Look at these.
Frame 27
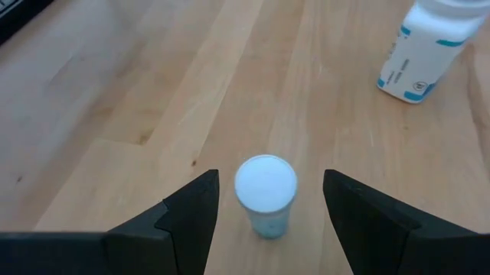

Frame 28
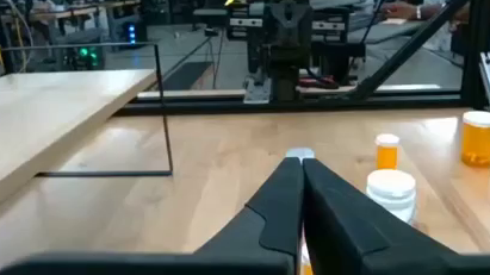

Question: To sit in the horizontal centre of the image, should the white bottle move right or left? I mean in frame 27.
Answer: Left

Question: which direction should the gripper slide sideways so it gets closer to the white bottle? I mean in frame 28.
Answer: Right

